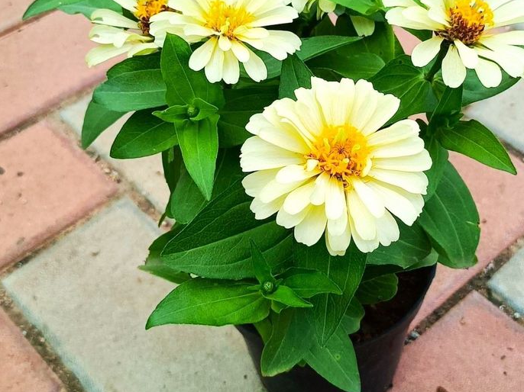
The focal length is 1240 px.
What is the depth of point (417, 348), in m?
0.793
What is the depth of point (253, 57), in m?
0.572
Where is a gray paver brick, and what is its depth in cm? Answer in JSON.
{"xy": [153, 366], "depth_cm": 78.8}
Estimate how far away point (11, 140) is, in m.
0.909
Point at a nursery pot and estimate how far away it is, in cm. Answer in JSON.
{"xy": [369, 361], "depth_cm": 71.0}
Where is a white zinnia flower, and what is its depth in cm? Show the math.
Location: (336, 165)
Endpoints: (248, 138), (424, 193)
Apparent span = sqrt((424 - 248)^2 + (193 - 138)^2) = 184 px
Physical span ≈ 8.1 cm
Distance = focal length * physical span / apparent span = 1240 * 8.1 / 184 = 54.6 cm
